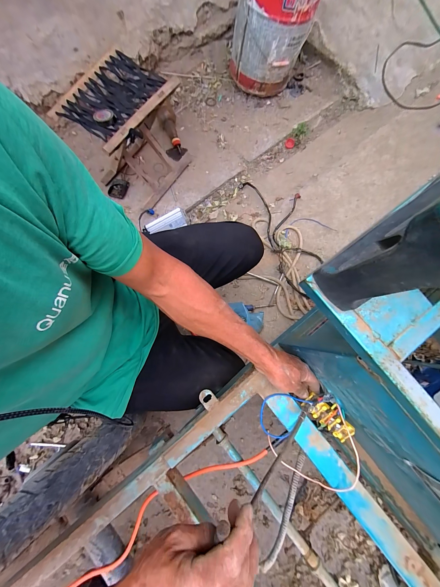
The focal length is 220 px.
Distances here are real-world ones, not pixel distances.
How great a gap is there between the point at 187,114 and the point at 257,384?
3.750 feet

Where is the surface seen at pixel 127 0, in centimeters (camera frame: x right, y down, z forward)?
(-34.2, -108.6, 80.9)

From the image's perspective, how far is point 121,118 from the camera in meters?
0.61

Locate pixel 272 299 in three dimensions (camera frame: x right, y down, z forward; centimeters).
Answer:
(19.8, 2.1, 81.7)

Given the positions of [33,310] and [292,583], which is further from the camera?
[292,583]

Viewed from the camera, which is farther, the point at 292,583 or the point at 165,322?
the point at 292,583

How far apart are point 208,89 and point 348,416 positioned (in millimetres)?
1363

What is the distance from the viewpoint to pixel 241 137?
0.98 metres

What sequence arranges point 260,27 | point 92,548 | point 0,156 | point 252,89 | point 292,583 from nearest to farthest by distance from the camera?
1. point 0,156
2. point 92,548
3. point 292,583
4. point 260,27
5. point 252,89

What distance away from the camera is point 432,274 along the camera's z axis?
4.58 inches

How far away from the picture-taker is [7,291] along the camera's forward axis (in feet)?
0.58

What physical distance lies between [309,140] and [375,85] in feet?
1.24

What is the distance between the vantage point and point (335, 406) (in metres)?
0.41

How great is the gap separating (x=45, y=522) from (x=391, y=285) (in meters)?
0.57

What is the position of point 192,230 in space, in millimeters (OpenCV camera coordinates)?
(-67, -153, 527)

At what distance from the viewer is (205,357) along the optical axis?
1.727 ft

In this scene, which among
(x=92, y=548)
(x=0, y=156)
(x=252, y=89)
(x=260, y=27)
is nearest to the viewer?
(x=0, y=156)

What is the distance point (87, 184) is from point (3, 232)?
95mm

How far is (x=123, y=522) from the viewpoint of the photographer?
2.177 feet

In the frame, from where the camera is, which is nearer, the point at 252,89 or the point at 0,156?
the point at 0,156

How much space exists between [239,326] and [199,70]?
128.3 centimetres

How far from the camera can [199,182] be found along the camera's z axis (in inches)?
36.41

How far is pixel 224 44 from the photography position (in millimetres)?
1040
